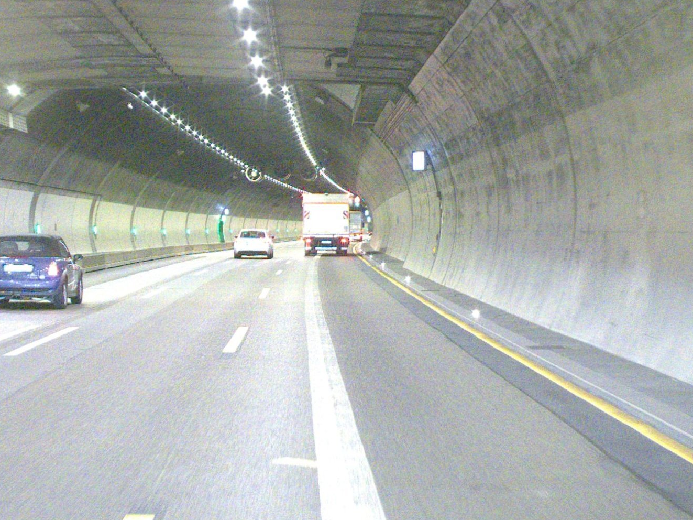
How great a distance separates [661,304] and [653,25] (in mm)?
3061

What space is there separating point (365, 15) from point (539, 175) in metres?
3.99

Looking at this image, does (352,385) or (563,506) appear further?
(352,385)

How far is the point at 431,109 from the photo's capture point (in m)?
45.6

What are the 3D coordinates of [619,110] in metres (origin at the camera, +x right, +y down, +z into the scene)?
(3.31, -1.80, 21.75)

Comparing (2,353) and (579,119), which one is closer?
(2,353)

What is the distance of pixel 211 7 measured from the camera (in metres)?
30.0

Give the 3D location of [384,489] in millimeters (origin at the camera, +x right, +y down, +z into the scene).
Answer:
(230, 1370, 10785)

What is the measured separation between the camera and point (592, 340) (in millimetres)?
22780

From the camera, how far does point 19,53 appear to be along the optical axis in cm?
3743

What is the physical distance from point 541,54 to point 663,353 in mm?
8196

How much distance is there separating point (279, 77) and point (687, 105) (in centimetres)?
2503

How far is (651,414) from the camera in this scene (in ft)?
47.5

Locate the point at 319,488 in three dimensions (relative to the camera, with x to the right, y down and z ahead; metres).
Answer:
(-0.16, 1.37, 10.80)

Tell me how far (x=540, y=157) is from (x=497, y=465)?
18552 mm

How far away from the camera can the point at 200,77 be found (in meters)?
45.3

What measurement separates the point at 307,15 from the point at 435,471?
19.7m

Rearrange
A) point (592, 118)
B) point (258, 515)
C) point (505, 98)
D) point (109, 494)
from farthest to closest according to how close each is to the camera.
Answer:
point (505, 98), point (592, 118), point (109, 494), point (258, 515)

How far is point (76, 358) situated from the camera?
21187mm

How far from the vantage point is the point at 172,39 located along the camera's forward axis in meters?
35.5

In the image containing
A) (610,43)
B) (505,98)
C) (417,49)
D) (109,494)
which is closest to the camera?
(109,494)

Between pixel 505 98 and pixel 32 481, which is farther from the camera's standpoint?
pixel 505 98

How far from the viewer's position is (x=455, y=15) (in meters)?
29.4
